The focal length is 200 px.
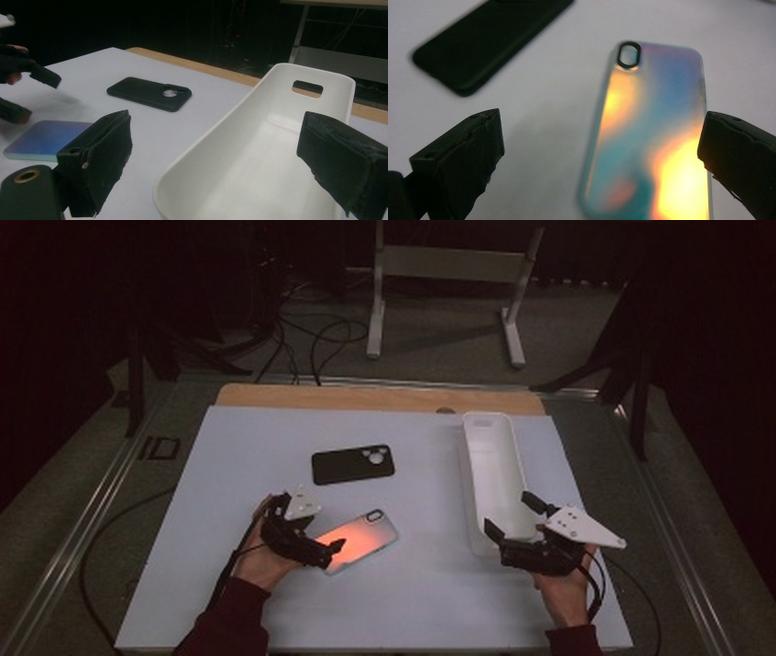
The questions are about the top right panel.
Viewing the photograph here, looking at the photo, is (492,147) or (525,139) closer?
(492,147)

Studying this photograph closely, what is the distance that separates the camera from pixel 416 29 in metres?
0.204

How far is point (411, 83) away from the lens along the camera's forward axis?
0.560ft

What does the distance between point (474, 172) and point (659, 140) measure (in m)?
0.119

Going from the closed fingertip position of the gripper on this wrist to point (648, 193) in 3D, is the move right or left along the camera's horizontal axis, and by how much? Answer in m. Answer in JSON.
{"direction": "right", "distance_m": 0.032}

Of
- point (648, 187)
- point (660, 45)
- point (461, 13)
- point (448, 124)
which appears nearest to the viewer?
point (648, 187)

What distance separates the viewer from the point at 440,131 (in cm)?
14.9

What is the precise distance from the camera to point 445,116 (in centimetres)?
15.4

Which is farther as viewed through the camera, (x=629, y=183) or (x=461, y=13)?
(x=461, y=13)

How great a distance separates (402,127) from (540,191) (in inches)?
4.69

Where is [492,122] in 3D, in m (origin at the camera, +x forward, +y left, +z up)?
(0.076, 0.034, -0.005)

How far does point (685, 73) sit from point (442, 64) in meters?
0.210

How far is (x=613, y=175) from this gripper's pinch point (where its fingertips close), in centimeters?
4.1

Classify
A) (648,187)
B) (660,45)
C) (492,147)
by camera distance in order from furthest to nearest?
(660,45) → (648,187) → (492,147)

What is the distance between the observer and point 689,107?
15.6 cm

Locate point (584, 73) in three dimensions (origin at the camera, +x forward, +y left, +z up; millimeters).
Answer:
(174, -2, 32)

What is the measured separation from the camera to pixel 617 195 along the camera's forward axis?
125 millimetres

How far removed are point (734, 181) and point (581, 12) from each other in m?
0.203

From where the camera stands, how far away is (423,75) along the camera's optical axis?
175mm

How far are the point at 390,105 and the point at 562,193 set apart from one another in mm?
157

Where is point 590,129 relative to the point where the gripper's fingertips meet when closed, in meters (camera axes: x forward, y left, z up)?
(0.035, 0.003, -0.007)

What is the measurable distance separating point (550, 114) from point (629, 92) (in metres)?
0.066

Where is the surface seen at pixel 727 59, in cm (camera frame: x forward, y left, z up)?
(18.2, -13.4, 4.7)

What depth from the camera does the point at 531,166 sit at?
13.6cm

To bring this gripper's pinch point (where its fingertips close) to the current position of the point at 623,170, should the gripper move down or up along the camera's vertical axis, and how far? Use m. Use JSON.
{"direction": "down", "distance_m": 0.032}

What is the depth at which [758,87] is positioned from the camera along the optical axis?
6.53 inches

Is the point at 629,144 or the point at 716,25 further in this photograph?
the point at 716,25
